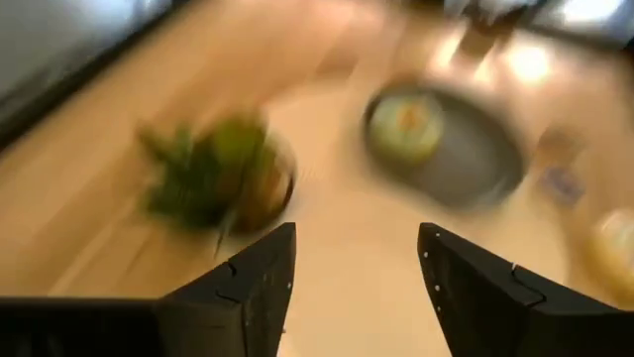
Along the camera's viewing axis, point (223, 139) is 26.2 cm out.
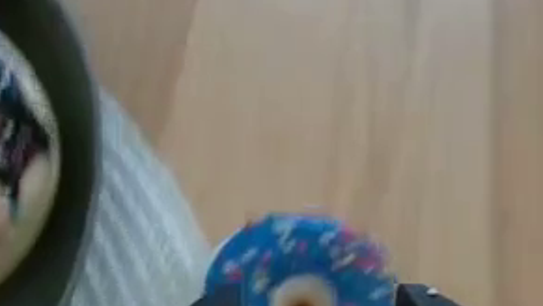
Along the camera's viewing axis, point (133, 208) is 14.3 cm out.
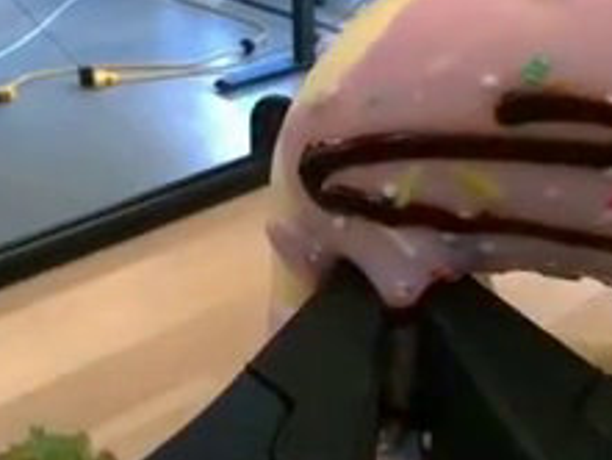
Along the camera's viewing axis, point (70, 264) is 59.9 cm out.
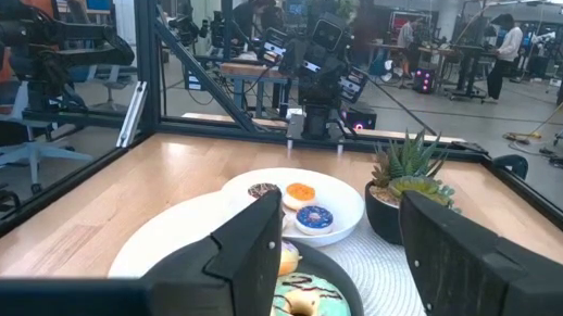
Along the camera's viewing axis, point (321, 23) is 56.7 cm out.
